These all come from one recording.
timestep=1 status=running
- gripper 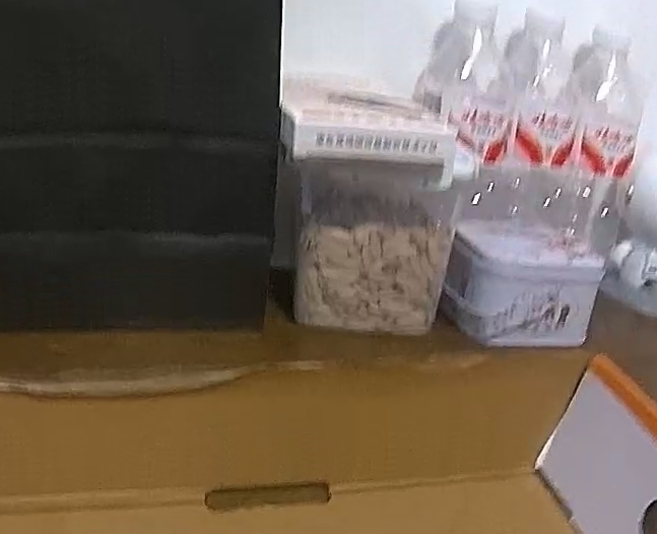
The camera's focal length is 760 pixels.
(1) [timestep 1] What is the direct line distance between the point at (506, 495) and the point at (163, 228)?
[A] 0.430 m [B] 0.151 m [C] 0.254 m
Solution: [C] 0.254 m
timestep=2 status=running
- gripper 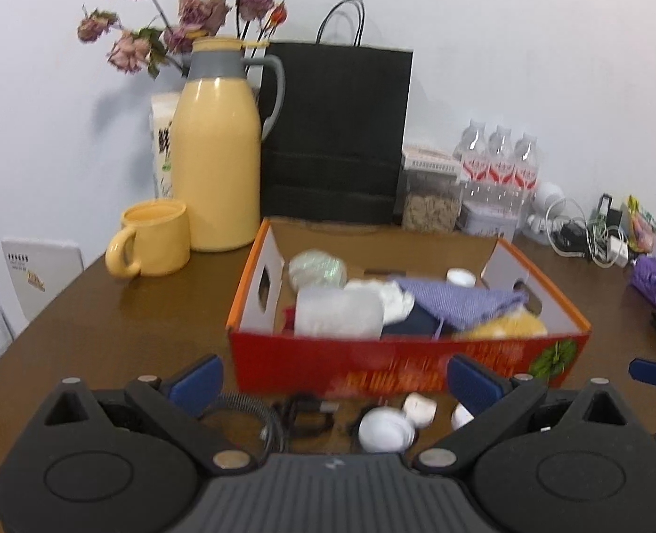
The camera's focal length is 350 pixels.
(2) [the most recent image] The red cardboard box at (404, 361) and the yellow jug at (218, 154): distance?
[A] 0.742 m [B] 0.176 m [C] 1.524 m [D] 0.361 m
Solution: [D] 0.361 m
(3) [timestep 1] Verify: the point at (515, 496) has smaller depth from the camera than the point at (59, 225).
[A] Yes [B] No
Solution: [A] Yes
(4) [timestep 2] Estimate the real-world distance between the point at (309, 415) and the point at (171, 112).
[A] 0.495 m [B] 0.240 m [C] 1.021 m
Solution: [A] 0.495 m
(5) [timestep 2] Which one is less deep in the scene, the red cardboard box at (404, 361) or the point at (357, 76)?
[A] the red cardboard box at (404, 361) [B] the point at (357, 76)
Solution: [A] the red cardboard box at (404, 361)
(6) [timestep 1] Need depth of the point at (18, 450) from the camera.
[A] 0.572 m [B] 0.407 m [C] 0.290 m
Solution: [C] 0.290 m
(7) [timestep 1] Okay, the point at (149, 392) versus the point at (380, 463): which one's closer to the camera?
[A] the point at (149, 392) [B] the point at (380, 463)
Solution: [A] the point at (149, 392)
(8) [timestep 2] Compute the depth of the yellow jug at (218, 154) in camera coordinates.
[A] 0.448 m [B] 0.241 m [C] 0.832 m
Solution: [A] 0.448 m
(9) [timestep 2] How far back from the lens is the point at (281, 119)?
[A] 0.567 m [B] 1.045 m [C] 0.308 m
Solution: [A] 0.567 m
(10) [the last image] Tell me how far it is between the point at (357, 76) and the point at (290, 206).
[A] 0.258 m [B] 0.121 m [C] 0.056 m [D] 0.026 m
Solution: [A] 0.258 m
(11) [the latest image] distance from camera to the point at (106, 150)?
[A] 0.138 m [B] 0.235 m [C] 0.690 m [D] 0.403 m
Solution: [C] 0.690 m
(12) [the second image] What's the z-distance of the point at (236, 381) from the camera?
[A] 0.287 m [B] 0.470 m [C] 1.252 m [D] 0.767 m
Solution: [A] 0.287 m
